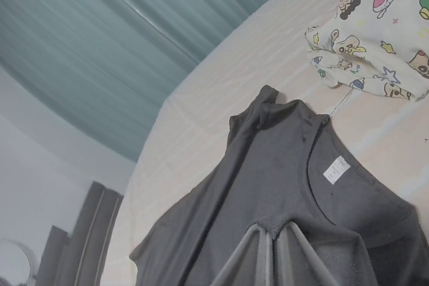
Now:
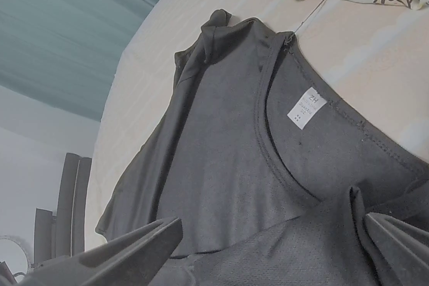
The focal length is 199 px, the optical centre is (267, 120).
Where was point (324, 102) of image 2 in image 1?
[348, 166]
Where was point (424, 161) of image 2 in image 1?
[411, 204]
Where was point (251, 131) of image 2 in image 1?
[296, 184]
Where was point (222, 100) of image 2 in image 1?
[272, 160]
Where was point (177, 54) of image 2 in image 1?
[232, 117]
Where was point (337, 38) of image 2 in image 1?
[359, 121]
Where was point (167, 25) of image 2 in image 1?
[216, 86]
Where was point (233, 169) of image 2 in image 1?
[280, 210]
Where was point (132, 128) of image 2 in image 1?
[179, 172]
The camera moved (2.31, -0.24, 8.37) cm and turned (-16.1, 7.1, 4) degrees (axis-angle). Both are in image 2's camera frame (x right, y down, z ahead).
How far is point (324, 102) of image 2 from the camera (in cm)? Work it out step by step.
Same point in image 1: (348, 166)
Lens distortion: too large to triangulate
Estimated depth ~ 15.4 cm
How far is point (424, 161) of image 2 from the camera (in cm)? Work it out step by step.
Same point in image 1: (411, 204)
Lens distortion: too large to triangulate
Estimated depth ~ 9.9 cm
